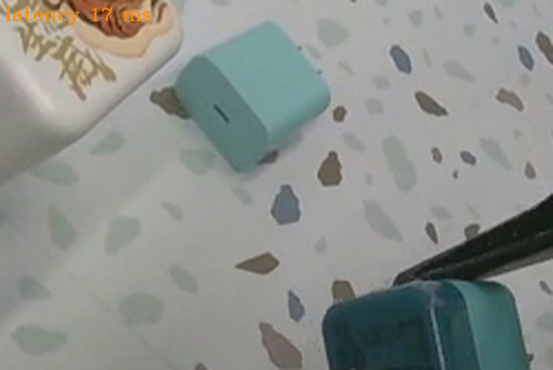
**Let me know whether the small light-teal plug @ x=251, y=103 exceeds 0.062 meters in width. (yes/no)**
no

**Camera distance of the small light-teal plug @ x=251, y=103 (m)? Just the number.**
0.309

